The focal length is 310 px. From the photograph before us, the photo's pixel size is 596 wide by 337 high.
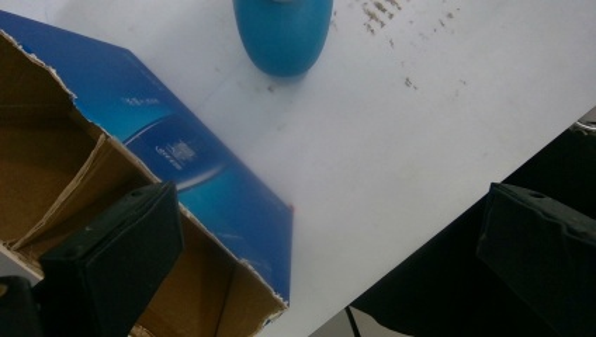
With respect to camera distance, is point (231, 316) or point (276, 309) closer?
point (276, 309)

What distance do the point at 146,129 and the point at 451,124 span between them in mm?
301

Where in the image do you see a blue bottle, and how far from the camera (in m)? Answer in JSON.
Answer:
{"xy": [281, 34], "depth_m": 0.251}

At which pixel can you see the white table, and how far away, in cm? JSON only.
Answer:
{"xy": [423, 134], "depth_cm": 33.6}

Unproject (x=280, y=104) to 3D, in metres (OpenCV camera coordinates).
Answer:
(-0.019, -0.069, 0.326)

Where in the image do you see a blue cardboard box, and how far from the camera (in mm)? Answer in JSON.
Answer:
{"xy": [212, 184], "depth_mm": 233}

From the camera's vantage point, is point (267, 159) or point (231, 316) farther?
point (267, 159)

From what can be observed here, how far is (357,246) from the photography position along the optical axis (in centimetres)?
36.8

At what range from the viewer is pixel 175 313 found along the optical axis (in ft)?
0.793

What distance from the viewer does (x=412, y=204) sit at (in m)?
0.356

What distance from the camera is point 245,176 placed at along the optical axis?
309 mm

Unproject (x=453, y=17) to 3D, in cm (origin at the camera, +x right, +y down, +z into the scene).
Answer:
(15.7, -15.4, 30.7)

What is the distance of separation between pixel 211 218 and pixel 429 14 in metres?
0.288

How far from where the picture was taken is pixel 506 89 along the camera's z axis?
0.325 m

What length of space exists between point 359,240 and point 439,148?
5.55 inches

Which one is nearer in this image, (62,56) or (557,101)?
(62,56)

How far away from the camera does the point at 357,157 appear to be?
0.341 m

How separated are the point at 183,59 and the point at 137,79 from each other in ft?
0.207

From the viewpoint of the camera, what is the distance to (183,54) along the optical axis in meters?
0.311

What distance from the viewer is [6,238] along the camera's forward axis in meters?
0.186
